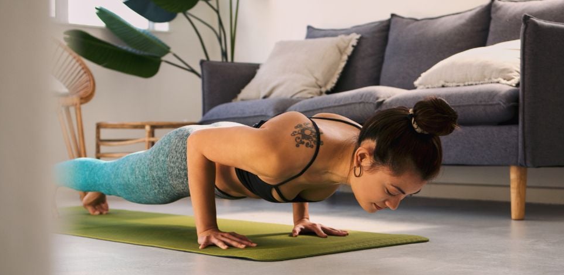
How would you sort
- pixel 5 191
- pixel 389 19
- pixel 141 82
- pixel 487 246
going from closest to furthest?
1. pixel 5 191
2. pixel 487 246
3. pixel 389 19
4. pixel 141 82

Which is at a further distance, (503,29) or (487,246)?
(503,29)

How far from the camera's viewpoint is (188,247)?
2086 mm

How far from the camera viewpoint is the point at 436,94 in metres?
3.01

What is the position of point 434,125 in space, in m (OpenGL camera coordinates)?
(0.34, 0.03, -1.61)

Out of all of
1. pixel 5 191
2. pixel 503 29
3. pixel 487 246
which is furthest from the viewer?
pixel 503 29

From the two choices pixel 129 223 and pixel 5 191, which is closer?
pixel 5 191

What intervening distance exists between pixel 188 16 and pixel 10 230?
17.5 ft

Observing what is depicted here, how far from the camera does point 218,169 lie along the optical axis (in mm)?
2302

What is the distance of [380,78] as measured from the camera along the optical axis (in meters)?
4.16

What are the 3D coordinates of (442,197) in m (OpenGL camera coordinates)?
(0.96, -0.36, -4.26)

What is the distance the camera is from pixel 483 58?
308cm

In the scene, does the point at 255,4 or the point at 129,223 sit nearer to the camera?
the point at 129,223

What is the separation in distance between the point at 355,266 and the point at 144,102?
390 cm

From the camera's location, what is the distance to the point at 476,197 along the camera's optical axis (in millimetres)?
4041

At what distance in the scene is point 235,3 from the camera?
5.67 meters

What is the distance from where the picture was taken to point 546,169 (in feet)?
12.0

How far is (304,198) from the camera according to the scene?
6.98 feet

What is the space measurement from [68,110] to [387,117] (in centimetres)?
317

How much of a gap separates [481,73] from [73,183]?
1.76 meters

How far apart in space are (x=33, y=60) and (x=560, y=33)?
275cm

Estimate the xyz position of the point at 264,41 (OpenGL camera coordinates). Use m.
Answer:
(-0.13, 0.73, -5.41)

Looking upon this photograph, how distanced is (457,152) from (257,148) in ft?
4.60
